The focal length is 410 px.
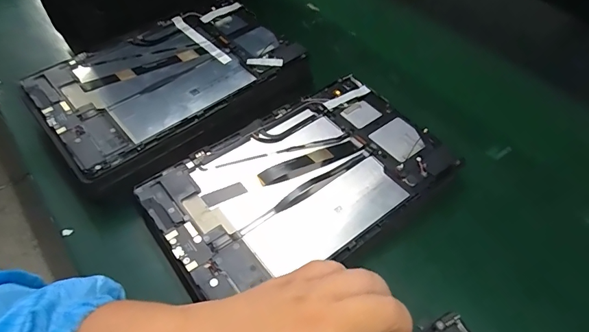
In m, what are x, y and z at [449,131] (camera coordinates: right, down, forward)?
(0.146, -0.032, 0.382)

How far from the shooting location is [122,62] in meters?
0.404

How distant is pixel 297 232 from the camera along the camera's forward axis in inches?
12.02

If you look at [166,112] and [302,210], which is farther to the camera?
[166,112]

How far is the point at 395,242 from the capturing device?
0.311 meters

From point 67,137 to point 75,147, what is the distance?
1.4 cm

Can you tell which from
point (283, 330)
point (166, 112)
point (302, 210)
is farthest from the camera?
point (166, 112)

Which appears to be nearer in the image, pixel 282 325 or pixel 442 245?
pixel 282 325

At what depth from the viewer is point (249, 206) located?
1.045 ft

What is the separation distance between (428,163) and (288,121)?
13.1 centimetres

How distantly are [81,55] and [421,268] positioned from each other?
1.216ft

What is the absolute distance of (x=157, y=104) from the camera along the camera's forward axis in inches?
14.42

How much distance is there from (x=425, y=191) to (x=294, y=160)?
0.110 m

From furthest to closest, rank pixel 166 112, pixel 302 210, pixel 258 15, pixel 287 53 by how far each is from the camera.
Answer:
pixel 258 15 → pixel 287 53 → pixel 166 112 → pixel 302 210

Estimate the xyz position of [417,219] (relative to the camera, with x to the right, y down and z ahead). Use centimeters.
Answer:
(9.7, 4.3, 32.2)

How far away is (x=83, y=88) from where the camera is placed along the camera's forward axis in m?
0.378

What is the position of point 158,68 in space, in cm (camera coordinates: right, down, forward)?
(-13.3, -9.6, 39.8)

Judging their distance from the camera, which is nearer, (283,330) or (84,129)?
(283,330)

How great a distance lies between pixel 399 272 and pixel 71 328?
0.219 m

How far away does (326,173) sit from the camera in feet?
1.114

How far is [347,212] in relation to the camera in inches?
12.46

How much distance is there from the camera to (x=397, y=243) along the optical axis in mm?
311

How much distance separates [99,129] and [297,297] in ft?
0.751
